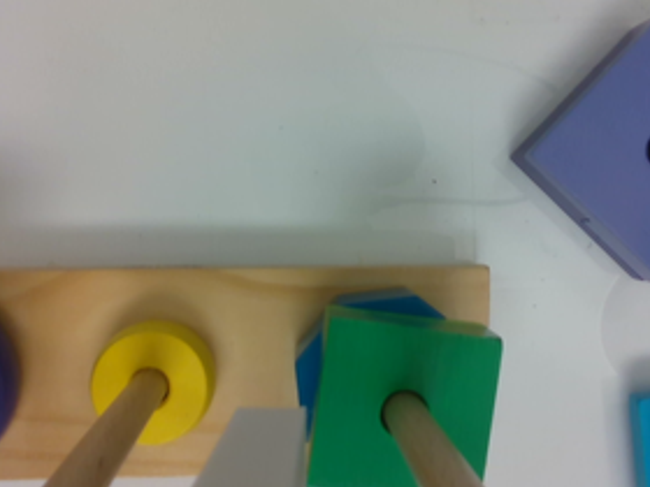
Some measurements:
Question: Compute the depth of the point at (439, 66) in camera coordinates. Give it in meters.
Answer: Approx. 0.312 m.

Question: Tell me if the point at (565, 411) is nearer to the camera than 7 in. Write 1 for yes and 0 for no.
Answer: 0

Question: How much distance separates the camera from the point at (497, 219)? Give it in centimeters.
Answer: Approx. 31.7 cm.

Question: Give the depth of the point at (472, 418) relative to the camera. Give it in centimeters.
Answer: Approx. 23.6 cm.

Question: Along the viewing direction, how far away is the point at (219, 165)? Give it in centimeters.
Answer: Approx. 31.0 cm.

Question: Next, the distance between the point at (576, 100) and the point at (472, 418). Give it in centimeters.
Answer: Approx. 14.1 cm.

